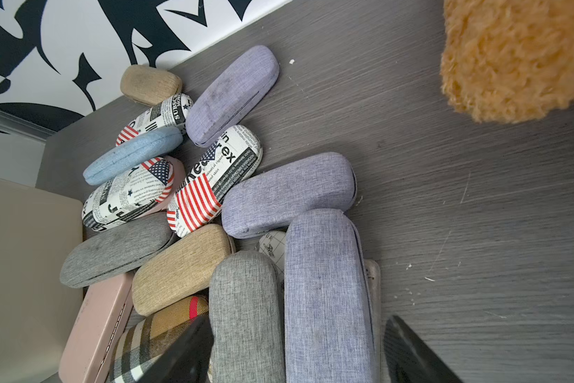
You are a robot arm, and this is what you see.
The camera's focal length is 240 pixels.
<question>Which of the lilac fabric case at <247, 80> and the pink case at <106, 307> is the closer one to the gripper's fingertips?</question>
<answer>lilac fabric case</answer>
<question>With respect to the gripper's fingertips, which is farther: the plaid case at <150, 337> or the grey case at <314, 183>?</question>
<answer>plaid case</answer>
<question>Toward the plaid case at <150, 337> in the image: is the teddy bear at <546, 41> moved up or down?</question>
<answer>down</answer>
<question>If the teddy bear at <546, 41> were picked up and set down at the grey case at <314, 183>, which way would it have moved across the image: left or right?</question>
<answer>left</answer>
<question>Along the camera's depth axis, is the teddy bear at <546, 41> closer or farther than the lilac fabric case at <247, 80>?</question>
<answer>closer</answer>
